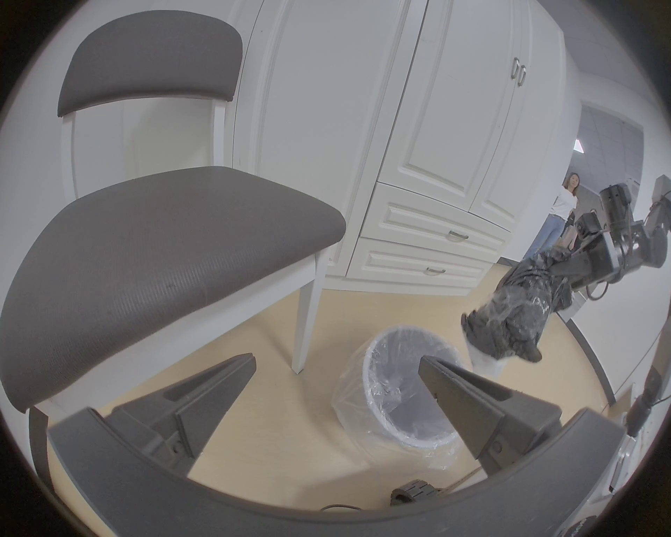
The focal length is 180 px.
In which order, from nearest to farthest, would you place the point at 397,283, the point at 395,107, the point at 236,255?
1. the point at 236,255
2. the point at 395,107
3. the point at 397,283

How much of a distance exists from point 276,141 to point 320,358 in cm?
60.8

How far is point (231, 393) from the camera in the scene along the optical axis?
0.067 meters

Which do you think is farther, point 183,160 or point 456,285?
point 456,285

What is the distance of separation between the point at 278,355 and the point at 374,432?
35.2cm

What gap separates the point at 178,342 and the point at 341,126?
518 millimetres

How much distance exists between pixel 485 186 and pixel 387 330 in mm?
656

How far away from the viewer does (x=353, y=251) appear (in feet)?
2.067

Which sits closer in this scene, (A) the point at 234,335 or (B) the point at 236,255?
(B) the point at 236,255

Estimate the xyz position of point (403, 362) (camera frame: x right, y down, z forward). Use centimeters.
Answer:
(14.2, 19.5, 33.8)

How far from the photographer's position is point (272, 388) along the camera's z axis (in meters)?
0.400

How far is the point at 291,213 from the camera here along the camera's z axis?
176 mm

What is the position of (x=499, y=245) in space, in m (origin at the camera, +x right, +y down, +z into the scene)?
(0.817, -0.120, 0.699)

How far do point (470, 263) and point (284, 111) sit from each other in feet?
3.098

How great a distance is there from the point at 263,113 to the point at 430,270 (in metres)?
0.792

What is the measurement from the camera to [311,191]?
483mm

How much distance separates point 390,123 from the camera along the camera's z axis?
1.261 feet

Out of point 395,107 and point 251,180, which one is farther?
point 395,107

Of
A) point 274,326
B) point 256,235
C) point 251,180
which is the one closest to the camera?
point 256,235

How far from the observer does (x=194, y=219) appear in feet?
0.417

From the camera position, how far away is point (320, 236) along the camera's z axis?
16.6cm

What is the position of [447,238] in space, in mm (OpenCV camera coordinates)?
(440, -121, 630)

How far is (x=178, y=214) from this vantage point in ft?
0.422
